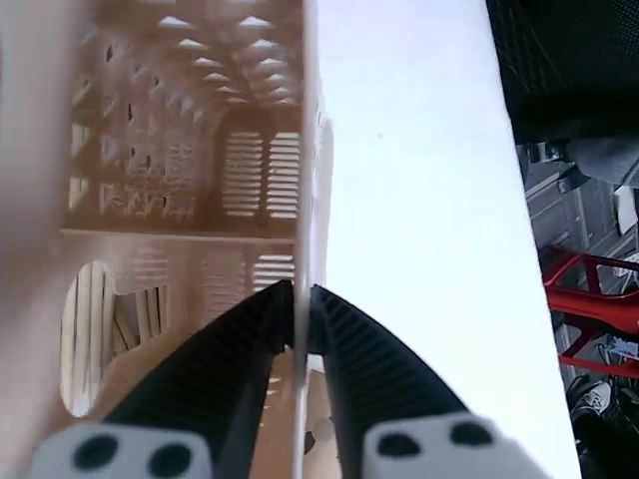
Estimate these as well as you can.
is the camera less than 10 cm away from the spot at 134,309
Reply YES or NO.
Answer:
NO.
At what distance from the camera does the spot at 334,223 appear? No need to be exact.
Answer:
~32 cm.
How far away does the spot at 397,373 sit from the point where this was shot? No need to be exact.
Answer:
~10 cm.
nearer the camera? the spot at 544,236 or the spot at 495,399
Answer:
The spot at 495,399.
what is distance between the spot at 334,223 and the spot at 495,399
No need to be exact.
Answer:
~25 cm.
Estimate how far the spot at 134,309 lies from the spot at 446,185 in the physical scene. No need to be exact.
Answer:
~26 cm.
